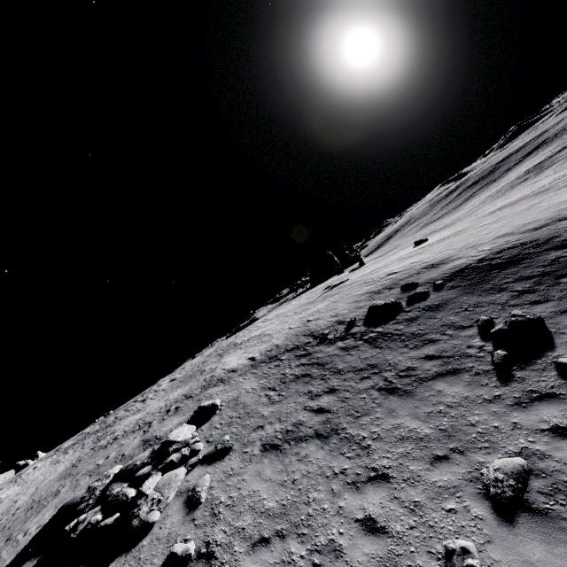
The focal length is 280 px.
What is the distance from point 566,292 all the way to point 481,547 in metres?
9.02

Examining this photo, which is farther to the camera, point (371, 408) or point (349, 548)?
point (371, 408)

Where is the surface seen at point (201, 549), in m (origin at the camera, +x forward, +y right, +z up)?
(6.47, -1.87, -6.07)

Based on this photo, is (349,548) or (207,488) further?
(207,488)

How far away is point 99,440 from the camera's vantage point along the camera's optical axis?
19141 mm

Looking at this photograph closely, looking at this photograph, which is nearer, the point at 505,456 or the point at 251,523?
the point at 505,456

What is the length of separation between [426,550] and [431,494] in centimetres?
100

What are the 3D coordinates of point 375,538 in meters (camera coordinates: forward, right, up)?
(5.23, 1.69, -4.70)

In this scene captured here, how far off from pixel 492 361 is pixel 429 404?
2373mm

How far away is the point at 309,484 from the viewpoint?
6.99 metres

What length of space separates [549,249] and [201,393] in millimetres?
18870

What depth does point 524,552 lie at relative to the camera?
419cm

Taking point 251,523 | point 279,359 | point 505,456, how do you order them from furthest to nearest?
point 279,359, point 251,523, point 505,456

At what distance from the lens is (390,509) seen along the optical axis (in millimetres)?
5590

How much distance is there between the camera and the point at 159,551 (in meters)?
6.88

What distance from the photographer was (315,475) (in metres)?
7.17

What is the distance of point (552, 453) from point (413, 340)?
238 inches

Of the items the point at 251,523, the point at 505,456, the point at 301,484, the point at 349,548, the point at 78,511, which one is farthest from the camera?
the point at 78,511

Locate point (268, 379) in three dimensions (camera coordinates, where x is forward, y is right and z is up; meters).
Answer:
(13.91, -0.72, -4.72)

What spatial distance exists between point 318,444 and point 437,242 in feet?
89.2

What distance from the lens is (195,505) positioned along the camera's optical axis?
7.84 meters

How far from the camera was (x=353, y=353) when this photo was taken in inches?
494

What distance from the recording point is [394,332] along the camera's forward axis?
12.6 m
